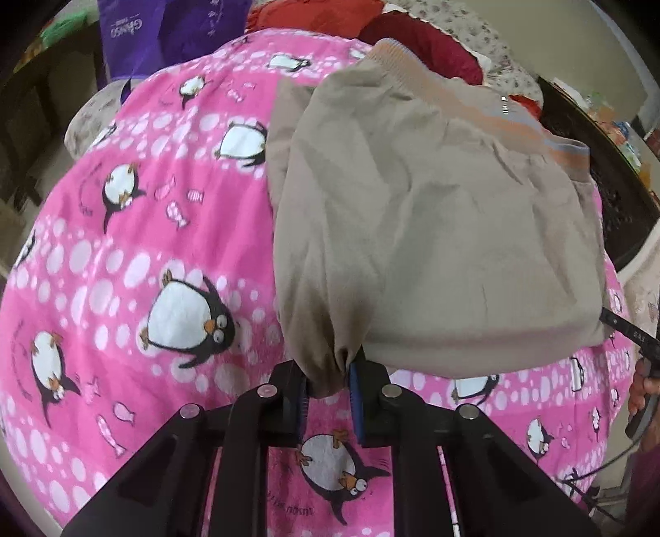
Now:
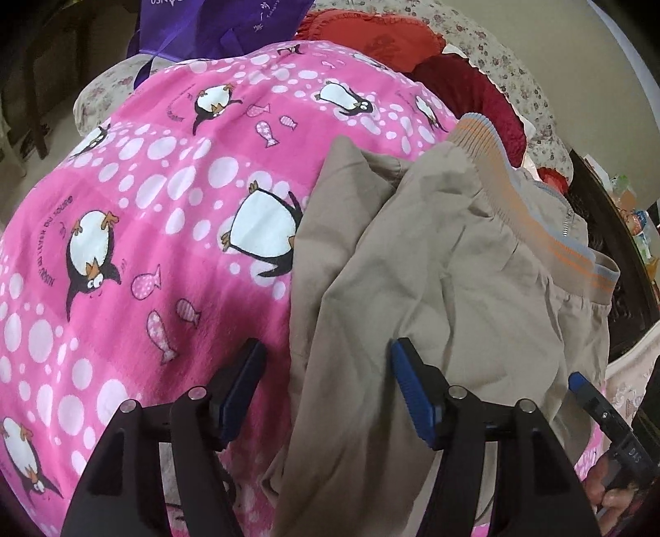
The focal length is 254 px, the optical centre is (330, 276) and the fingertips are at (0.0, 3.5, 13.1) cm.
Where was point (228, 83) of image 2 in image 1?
[200, 74]
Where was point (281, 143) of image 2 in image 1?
[246, 98]
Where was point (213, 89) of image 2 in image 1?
[190, 80]
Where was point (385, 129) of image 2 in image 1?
[322, 73]
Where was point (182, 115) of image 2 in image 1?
[171, 101]
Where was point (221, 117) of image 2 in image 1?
[201, 94]
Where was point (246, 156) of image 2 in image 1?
[223, 110]
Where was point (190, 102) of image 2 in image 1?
[175, 92]
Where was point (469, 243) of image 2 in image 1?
[402, 121]
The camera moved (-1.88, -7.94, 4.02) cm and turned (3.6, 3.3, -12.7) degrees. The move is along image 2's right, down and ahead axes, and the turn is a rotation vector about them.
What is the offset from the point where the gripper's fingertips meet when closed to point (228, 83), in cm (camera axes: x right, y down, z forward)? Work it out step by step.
Same point in image 1: (200, 74)
Lens distortion: too large to triangulate
Depth ≈ 15.4 cm
Right of the camera ≈ -8.6 cm
Down from the camera ≈ -16.2 cm
Offset = (right, down, depth) − fingertips = (-8.6, -16.2, 15.4) − (0.0, 3.5, 13.1) = (-8.6, -19.7, 2.3) cm
Would the fingertips close on that exact spot? no
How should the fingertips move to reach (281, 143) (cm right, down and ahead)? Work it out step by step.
Same point in image 1: (246, 98)
Lens distortion: too large to triangulate
Depth ≈ 14.9 cm
Right of the camera ≈ -3.3 cm
Down from the camera ≈ -8.8 cm
Offset = (right, down, depth) − fingertips = (-3.3, -8.8, 14.9) − (0.0, 3.5, 13.1) = (-3.3, -12.3, 1.8) cm
Would the fingertips close on that exact spot? no
